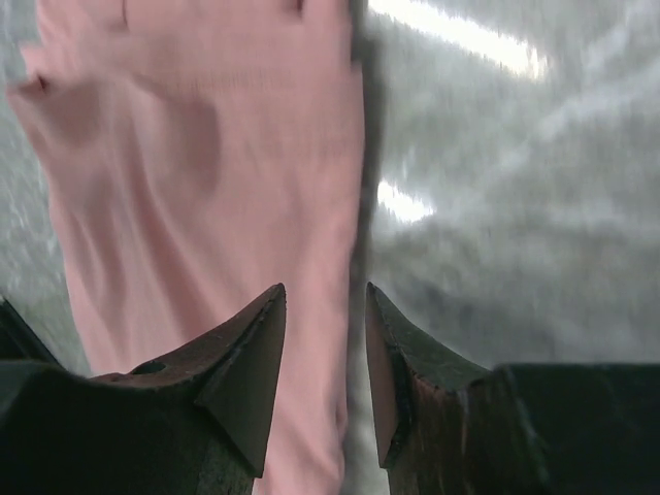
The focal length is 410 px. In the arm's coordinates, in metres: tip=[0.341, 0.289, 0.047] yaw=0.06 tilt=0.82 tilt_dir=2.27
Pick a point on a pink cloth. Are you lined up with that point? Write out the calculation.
Pink cloth: pixel (193, 128)
Spot straight below the gripper: (366, 272)
Offset right in the picture ~ -0.075 m
Offset up in the picture ~ 0.061 m
Picture right, in the arm's axes = (cos(yaw), sin(yaw)) = (cos(0.06), sin(0.06)) = (0.998, 0.060)
Picture up, in the arm's axes = (-sin(yaw), cos(yaw)) = (-0.060, 0.998)
Move = offset right * picture right + offset up * picture up = -0.075 * (0.998, 0.060) + 0.061 * (-0.060, 0.998) = (-0.079, 0.056) m
Target = tip + move = (0.341, 0.289) + (-0.079, 0.056) = (0.262, 0.345) m
Length of the move = sqrt((-0.079)**2 + 0.056**2) = 0.097 m
Lined up (within 0.02 m)? 0.097 >= 0.02, so no
